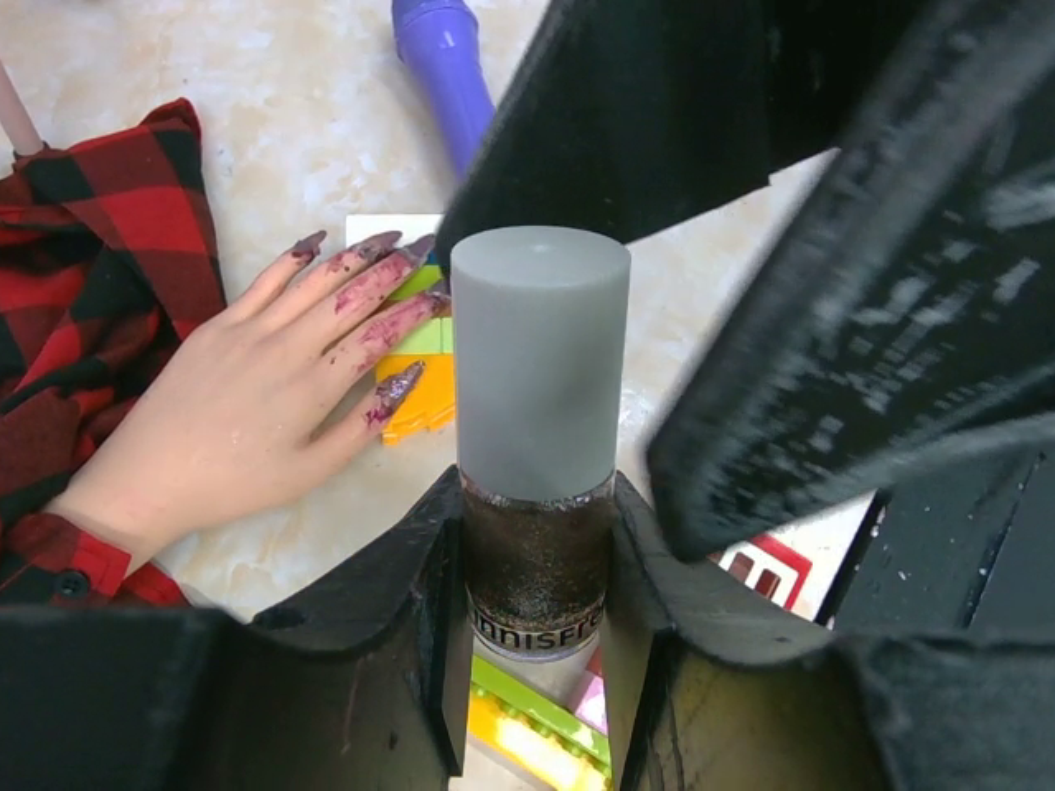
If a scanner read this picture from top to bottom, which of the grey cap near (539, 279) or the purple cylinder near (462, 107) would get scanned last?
The grey cap.
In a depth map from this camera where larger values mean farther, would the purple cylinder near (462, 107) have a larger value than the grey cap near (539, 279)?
Yes.
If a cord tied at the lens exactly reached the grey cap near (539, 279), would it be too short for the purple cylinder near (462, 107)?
Yes.
